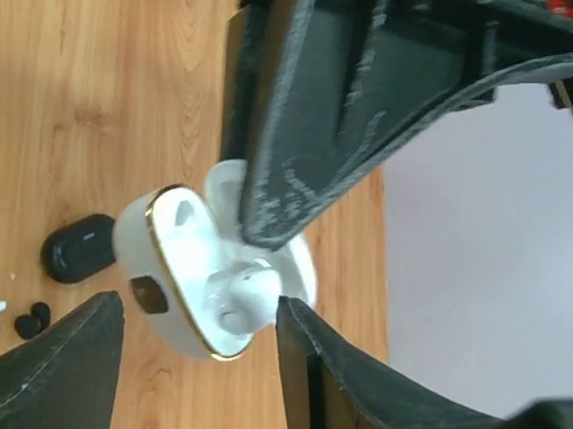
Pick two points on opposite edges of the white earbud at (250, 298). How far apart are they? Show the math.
Actual size ~ 2.1 cm
Endpoints: (245, 334), (256, 264)
Apparent size = sqrt((256 - 245)**2 + (334 - 264)**2) = 71 px
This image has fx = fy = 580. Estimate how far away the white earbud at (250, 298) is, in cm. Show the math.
Distance from the camera = focal length * actual size / apparent size = 580 * 2.1 / 71 = 17.2 cm
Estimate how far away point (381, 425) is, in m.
0.064
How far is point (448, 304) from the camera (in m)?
0.648
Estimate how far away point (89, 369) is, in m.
0.113
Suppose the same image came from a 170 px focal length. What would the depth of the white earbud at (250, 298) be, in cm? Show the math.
Distance from the camera = focal length * actual size / apparent size = 170 * 2.1 / 71 = 5.0 cm
